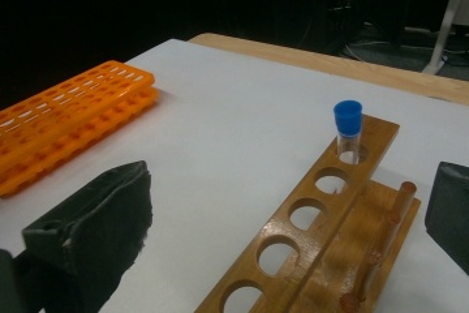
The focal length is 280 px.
- If the test tube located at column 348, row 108 gets towed away from the middle of the image, which side goes first, left or right?
= right
- Which image direction, left or right, takes a centred tool away from the test tube?
= left
